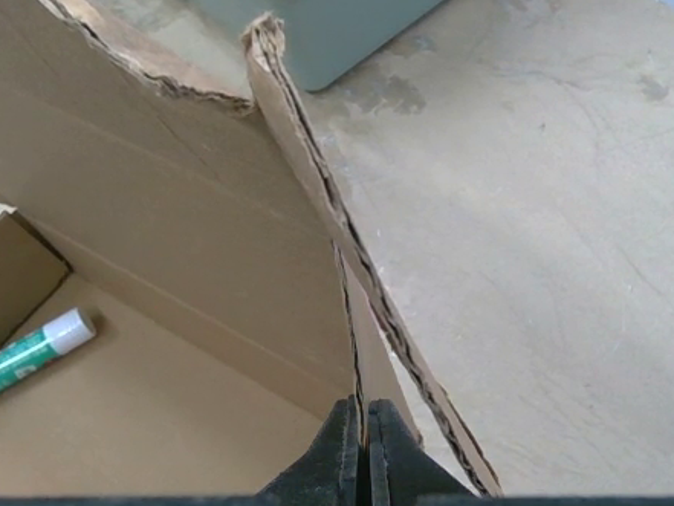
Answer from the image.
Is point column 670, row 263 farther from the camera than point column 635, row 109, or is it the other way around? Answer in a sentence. It would be point column 635, row 109.
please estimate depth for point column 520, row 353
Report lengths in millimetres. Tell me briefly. Looks like 349 mm.
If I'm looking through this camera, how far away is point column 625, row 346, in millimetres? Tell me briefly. Approximately 342 mm.
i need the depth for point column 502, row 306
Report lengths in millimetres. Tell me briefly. Estimated at 365 mm.
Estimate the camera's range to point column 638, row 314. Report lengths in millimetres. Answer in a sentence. I'd estimate 349 mm.
